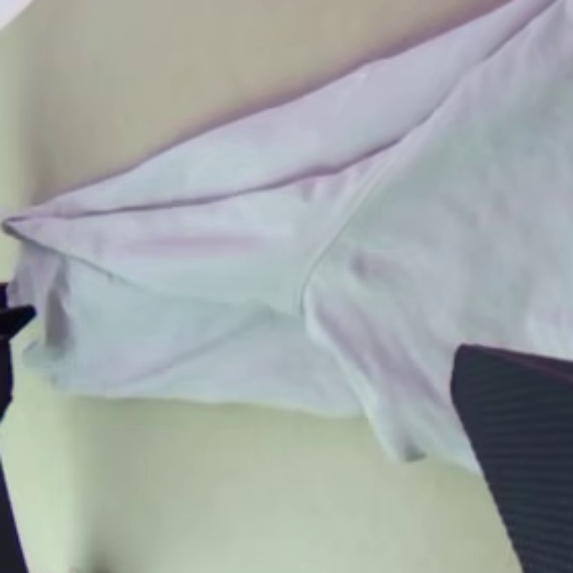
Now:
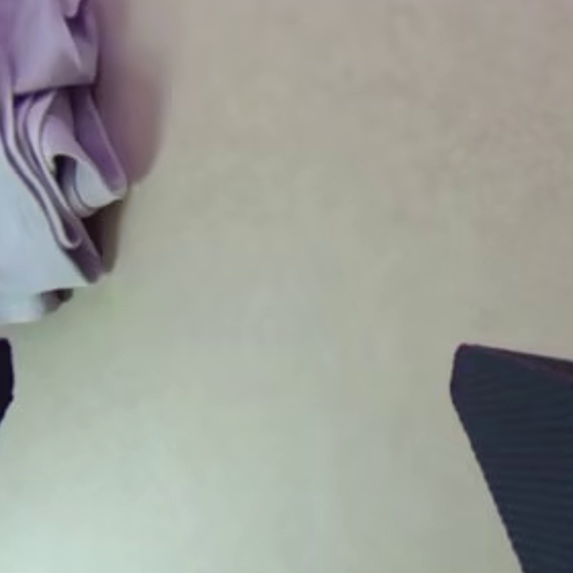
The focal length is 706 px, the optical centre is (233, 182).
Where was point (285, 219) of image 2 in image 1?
hidden
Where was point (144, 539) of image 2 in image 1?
out of view
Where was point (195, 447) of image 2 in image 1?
[425, 560]
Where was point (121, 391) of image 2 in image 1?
[364, 511]
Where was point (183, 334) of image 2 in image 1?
[424, 481]
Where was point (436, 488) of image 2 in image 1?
out of view
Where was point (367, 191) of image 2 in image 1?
out of view
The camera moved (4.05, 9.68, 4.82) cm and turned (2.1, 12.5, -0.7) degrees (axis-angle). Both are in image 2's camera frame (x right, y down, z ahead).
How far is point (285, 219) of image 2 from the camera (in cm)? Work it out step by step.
Same point in image 1: hidden, so can't triangulate
Depth: about 23.1 cm
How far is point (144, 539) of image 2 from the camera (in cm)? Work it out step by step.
Same point in image 1: out of view, so can't triangulate
Depth: about 29.2 cm
